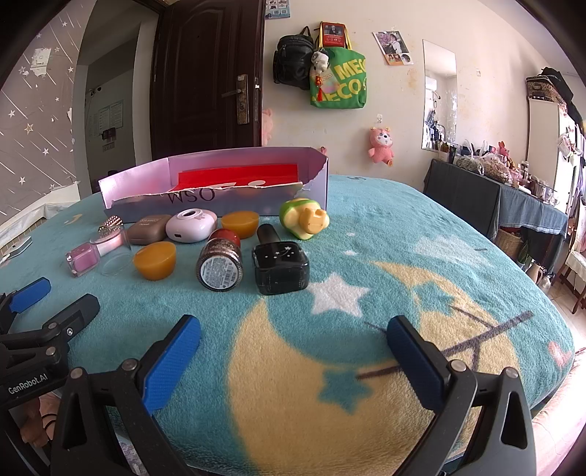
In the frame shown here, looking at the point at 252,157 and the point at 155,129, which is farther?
the point at 155,129

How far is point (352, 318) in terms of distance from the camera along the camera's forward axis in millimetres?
120

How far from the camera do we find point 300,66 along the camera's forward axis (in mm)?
860

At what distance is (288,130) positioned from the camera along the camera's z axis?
3.952 feet

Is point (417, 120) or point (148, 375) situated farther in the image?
point (417, 120)

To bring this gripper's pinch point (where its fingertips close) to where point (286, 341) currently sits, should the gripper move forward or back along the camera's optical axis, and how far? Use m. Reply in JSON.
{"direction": "back", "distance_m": 0.023}

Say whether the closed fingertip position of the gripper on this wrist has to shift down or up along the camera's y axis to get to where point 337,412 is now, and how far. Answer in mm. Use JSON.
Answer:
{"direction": "down", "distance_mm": 27}

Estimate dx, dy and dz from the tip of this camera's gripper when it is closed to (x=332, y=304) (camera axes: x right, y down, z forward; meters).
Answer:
(0.022, -0.006, 0.001)

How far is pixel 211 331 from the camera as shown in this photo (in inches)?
4.31

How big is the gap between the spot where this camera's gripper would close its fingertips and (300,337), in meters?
0.02

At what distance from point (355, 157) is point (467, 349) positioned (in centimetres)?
138.2

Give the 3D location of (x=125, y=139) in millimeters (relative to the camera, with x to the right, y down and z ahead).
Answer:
(-3057, -2080, 2822)

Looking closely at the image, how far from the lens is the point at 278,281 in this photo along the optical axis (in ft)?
0.44

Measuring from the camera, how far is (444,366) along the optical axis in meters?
0.06

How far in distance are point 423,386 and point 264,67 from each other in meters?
1.49

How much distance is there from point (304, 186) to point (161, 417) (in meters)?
0.23

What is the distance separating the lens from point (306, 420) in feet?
0.23

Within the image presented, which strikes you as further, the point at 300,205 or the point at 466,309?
the point at 300,205

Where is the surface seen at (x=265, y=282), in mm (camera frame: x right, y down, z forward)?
(-17, 17, 132)

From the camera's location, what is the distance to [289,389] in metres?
0.08

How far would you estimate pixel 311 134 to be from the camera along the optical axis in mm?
1212

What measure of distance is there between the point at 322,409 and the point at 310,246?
5.45 inches

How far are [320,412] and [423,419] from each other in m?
0.04

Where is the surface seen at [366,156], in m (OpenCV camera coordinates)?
(0.457, -0.610, 1.265)

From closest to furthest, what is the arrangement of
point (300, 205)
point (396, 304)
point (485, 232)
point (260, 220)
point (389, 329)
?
point (389, 329) → point (396, 304) → point (300, 205) → point (260, 220) → point (485, 232)

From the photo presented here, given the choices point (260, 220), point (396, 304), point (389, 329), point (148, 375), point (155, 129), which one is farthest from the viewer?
point (155, 129)

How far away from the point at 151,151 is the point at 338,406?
163.7 centimetres
